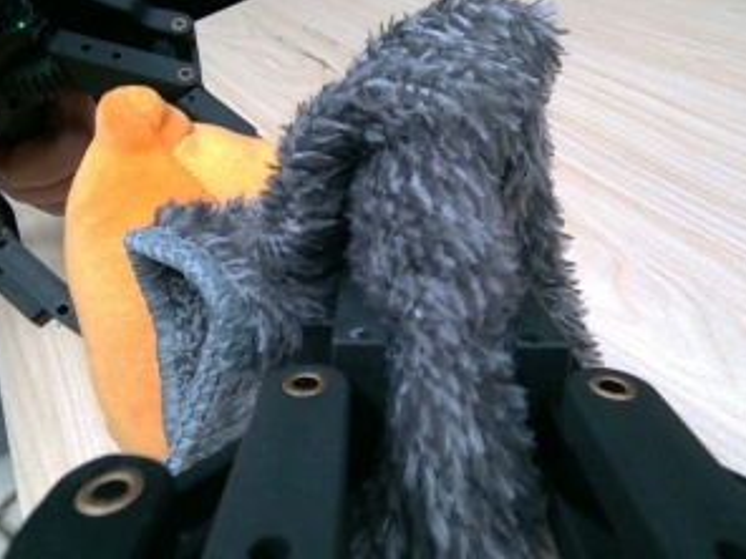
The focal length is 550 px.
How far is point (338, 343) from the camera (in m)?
0.074
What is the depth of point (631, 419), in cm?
6.3
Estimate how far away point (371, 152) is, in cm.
8.2
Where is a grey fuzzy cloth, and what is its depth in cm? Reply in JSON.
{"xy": [444, 220], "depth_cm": 7.6}
